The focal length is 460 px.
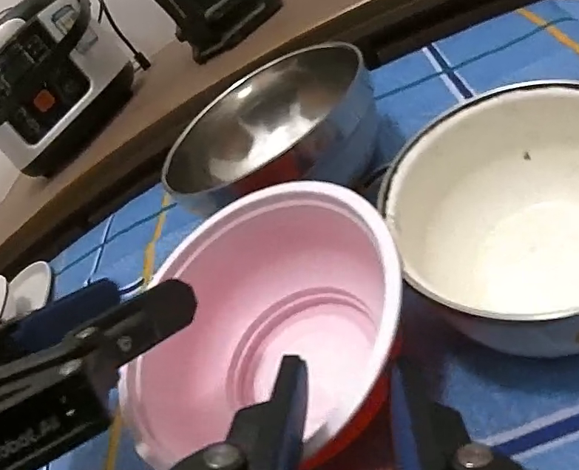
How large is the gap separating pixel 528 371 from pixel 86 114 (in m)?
0.521

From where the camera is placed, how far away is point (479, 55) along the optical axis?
0.269 m

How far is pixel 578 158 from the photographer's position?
0.519 feet

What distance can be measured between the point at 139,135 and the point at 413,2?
0.268m

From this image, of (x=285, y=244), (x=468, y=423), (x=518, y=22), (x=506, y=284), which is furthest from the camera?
(x=518, y=22)

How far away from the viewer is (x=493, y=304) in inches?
6.13

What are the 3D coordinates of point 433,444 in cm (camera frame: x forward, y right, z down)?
(7.8, 2.7, 4.0)

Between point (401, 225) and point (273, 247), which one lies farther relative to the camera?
point (273, 247)

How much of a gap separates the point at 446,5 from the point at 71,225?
44.6cm

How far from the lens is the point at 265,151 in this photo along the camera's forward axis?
289 millimetres

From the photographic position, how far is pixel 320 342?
189mm

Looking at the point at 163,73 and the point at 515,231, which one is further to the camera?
the point at 163,73

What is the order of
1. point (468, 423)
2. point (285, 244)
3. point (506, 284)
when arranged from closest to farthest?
point (468, 423)
point (506, 284)
point (285, 244)

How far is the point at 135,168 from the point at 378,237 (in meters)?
0.360

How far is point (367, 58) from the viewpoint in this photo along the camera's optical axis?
35.7 centimetres

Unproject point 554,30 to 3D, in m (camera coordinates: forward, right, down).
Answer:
(0.240, 0.170, -0.139)

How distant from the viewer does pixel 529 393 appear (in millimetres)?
128

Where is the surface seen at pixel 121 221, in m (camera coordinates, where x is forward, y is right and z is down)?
(0.399, -0.155, -0.014)

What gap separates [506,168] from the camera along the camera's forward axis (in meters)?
0.175

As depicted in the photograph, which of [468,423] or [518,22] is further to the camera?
[518,22]

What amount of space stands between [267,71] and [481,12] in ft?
0.626

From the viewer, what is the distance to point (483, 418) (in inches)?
5.19

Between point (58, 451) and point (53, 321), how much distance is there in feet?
0.330
